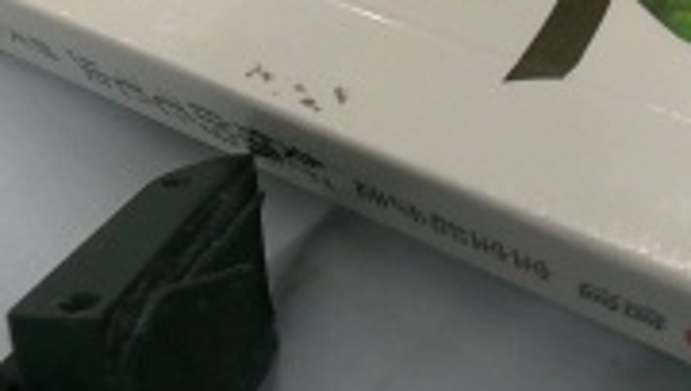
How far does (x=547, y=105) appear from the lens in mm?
79

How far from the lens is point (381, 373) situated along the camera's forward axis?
0.102m

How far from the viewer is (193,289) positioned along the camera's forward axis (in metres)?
0.078

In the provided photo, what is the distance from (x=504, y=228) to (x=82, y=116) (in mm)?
70

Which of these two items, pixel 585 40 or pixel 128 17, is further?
pixel 128 17

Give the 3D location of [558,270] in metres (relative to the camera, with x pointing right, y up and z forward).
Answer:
(0.021, -0.007, 0.079)

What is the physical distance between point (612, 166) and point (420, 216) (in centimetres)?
2.1

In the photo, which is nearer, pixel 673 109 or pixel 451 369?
pixel 673 109

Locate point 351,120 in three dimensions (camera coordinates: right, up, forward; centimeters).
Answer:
(0.1, 0.7, 8.3)

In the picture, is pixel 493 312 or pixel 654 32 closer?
pixel 654 32

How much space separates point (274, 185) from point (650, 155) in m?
0.053

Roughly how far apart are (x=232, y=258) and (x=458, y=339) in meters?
0.032

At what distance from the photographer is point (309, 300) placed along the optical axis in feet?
0.352

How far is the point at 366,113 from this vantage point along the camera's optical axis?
8.3 centimetres

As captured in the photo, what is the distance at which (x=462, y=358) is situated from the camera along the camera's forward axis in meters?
0.101

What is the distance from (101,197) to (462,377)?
0.177 ft

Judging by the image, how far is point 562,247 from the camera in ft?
0.245

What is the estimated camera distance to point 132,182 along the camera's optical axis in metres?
0.119

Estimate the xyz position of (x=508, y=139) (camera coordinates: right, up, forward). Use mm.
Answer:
(16, 5, 78)

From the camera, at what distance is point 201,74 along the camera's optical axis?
0.293ft

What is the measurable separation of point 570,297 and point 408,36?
31 mm
